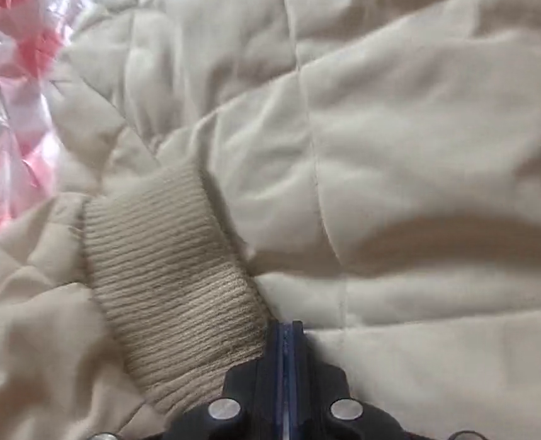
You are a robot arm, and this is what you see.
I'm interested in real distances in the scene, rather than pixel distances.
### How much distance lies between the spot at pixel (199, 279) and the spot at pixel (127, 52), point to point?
140 millimeters

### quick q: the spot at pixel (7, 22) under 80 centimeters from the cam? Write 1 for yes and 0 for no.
1

